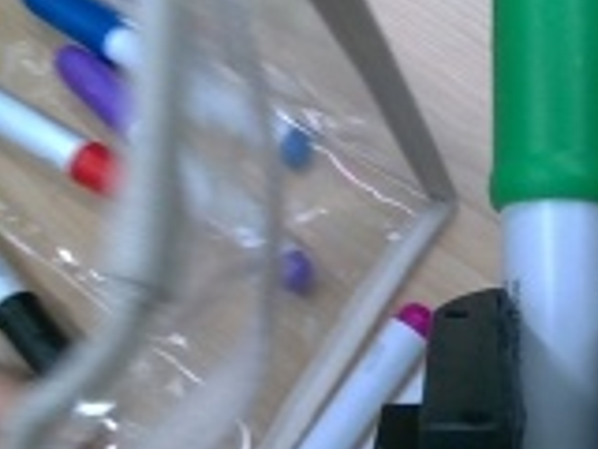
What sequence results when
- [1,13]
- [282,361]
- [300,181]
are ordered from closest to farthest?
[282,361], [300,181], [1,13]

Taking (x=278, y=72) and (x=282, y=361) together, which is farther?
(x=278, y=72)

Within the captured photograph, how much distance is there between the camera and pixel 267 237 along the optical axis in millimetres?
306

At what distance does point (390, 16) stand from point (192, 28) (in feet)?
0.77

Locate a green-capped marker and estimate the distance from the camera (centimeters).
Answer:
(558, 226), 10.1 centimeters

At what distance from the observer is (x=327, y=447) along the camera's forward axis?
26.3 centimetres

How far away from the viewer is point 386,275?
0.29 metres

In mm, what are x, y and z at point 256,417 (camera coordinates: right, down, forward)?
(-14, 66, 285)

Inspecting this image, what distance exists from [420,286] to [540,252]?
189mm

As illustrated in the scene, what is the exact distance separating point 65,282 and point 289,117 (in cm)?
10.1

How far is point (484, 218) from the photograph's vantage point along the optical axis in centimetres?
29.4

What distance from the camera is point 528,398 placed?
0.320ft

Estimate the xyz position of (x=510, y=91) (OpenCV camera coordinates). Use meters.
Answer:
(0.029, -0.018, 0.109)

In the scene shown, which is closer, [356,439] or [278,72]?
[356,439]

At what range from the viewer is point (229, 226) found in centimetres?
31.1

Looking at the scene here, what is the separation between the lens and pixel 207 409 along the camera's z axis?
0.939ft

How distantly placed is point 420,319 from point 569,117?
0.18m

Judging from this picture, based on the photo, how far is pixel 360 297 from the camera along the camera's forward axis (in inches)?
11.26
